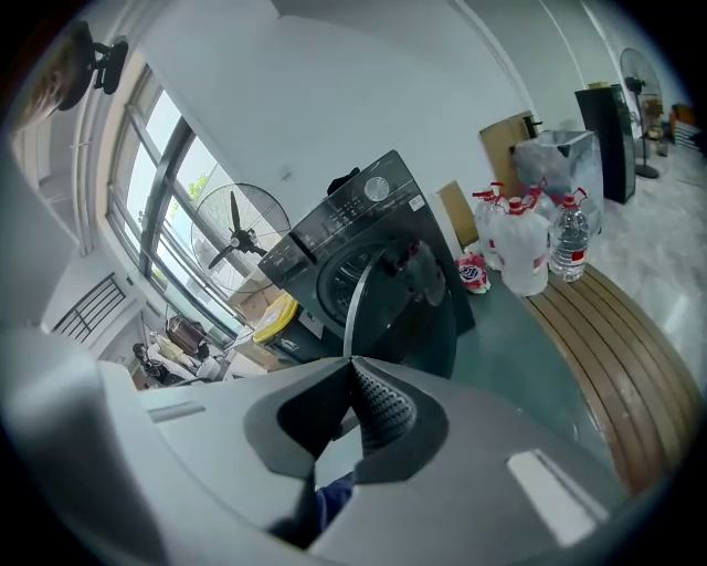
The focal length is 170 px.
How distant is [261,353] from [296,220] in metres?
1.188

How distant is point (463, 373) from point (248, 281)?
1.677 metres

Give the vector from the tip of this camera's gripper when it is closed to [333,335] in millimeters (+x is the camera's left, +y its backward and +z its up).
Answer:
(140, -1068, -371)

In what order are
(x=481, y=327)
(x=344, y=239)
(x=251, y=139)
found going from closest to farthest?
(x=344, y=239)
(x=481, y=327)
(x=251, y=139)

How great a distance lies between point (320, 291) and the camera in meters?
0.617

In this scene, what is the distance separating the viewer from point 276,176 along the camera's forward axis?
1077 mm

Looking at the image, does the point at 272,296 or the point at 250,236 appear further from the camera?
the point at 272,296

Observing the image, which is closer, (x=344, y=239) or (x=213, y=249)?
(x=344, y=239)

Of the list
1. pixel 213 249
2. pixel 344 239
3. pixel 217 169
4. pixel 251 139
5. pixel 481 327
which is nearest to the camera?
pixel 344 239

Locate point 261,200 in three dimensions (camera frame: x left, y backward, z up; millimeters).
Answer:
(620, -990, 517)

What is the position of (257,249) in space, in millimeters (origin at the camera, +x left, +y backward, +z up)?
(676, -1087, 198)

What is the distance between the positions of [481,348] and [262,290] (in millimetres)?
1686

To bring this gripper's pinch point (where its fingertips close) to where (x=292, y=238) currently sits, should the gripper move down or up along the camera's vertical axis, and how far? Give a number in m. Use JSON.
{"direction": "up", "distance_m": 0.176}

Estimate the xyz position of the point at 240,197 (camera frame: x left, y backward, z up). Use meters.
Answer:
(0.776, -0.959, 0.549)

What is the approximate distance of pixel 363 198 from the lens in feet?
1.427

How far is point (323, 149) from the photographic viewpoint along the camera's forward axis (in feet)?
3.183

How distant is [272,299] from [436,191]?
1.665 m

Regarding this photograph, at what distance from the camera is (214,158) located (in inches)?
38.24

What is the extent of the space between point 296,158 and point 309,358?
1418 millimetres

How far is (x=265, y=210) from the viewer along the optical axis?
1.027 m

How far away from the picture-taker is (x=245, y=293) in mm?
1382

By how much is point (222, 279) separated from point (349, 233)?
8.128 feet

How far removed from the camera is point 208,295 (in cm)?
226.7

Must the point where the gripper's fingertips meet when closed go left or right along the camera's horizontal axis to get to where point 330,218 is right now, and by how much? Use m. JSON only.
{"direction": "left", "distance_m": 0.058}

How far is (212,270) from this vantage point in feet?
6.563

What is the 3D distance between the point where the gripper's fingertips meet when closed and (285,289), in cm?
58.0

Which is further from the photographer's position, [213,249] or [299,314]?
[213,249]
